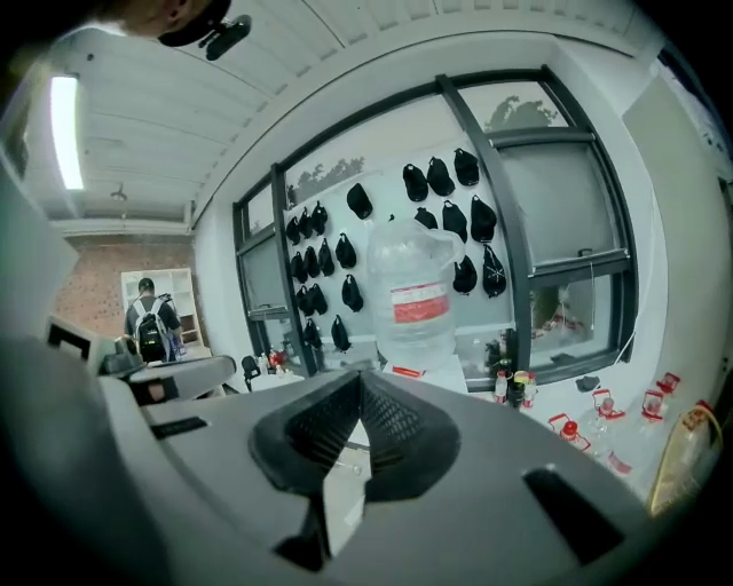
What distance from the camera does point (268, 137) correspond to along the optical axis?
1.107 m

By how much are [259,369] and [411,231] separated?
6.895 feet

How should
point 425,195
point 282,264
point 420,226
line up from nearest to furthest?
1. point 420,226
2. point 425,195
3. point 282,264

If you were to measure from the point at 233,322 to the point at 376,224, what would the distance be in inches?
76.31

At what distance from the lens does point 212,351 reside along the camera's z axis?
213.3 centimetres

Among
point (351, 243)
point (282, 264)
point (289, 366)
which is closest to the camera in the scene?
point (351, 243)

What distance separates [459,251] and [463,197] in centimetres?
71.0

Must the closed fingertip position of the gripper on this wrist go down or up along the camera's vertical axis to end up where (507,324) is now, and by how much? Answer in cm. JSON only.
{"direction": "down", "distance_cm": 17.1}

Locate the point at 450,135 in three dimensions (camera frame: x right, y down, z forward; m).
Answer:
(0.557, -0.998, 0.849)

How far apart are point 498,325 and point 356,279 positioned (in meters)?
0.987

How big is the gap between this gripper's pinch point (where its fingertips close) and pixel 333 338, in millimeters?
1292

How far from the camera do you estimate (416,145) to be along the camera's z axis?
0.958 metres

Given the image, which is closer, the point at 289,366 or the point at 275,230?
the point at 275,230

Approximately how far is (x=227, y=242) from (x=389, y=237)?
2261mm

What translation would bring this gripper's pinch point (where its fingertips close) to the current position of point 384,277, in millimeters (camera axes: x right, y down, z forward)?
(59, -80, 383)

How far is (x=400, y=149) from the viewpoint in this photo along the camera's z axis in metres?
1.009

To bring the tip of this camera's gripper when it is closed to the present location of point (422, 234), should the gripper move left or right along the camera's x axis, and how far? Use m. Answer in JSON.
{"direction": "right", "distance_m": 0.159}

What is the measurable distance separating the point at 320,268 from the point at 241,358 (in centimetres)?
157.5

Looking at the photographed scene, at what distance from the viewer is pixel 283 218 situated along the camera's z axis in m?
1.480

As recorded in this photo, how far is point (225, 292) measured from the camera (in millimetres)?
1698

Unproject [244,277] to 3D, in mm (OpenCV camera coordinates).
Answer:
(-1500, -117, 1876)

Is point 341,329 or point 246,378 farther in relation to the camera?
point 246,378

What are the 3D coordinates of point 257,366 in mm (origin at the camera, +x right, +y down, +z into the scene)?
(-1230, 903, 1661)

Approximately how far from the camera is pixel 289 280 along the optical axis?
1.464 meters

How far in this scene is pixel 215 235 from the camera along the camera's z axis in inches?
65.14

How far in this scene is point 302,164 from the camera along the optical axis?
1407mm
